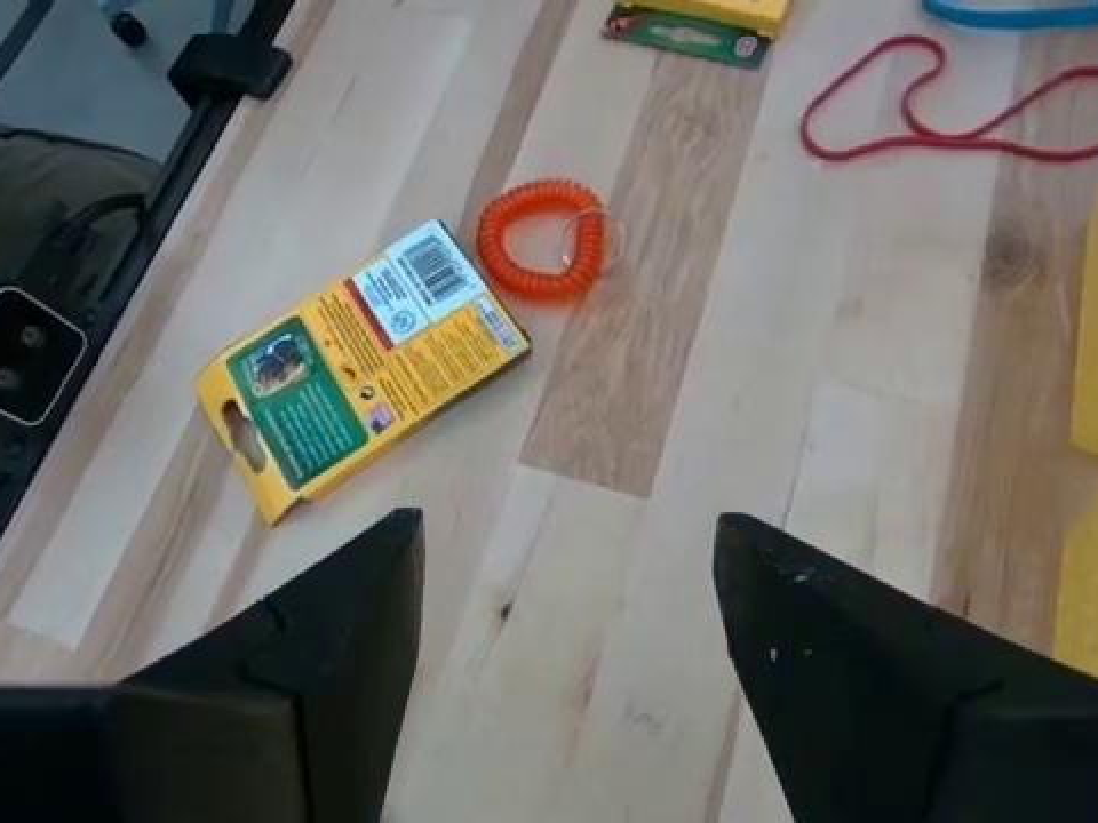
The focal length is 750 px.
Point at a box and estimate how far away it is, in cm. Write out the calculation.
Pixel: (396, 341)
Edge pixels: (229, 449), (487, 288)
Span in pixels = √((487 − 229)² + (449 − 288)²) = 304 px
Actual span ≈ 11.2 cm
Depth = focal length × actual span / span in pixels = 750 × 11.2 / 304 = 27.6 cm
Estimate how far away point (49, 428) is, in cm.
29.2
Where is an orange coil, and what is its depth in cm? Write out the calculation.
Pixel: (538, 197)
Edge pixels: (479, 240), (607, 240)
Span in pixels = 607 − 479 = 128 px
Actual span ≈ 4.9 cm
Depth = focal length × actual span / span in pixels = 750 × 4.9 / 128 = 28.7 cm
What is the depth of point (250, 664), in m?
0.062
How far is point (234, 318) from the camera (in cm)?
30.3
